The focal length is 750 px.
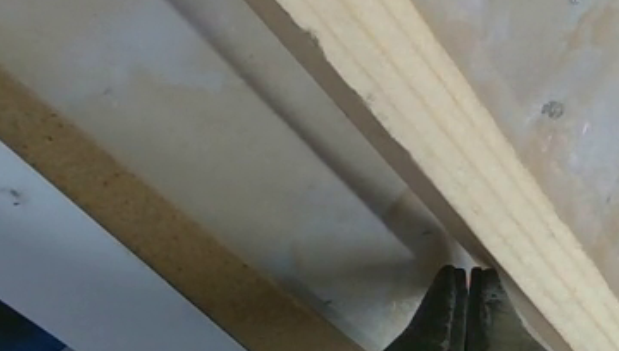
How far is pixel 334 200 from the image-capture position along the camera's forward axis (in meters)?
0.131

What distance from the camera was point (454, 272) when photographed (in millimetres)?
141

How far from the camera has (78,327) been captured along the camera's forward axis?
118mm

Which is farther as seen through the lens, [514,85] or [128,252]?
[514,85]

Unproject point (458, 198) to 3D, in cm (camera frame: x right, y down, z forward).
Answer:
(2.6, 0.4, 12.8)

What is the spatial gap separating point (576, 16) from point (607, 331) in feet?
0.238

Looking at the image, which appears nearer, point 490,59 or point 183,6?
point 183,6

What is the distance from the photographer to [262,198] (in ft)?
0.409

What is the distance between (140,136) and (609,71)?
9.6 cm

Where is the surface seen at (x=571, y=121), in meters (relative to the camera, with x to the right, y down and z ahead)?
(0.055, -0.012, 0.151)

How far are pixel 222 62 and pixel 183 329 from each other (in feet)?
0.141

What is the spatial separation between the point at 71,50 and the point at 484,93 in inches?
2.81

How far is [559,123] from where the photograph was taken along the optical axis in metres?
0.149

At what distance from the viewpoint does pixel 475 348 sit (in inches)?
3.95

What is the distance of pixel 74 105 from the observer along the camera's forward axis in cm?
10.8

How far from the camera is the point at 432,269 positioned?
0.481ft

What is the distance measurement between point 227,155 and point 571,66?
2.87 inches

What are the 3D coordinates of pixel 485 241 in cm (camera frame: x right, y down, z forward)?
(3.2, 1.2, 13.3)

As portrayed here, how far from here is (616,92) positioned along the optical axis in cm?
15.3

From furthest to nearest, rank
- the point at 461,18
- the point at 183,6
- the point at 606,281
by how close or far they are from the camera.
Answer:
the point at 606,281
the point at 461,18
the point at 183,6

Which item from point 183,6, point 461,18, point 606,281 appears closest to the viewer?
point 183,6
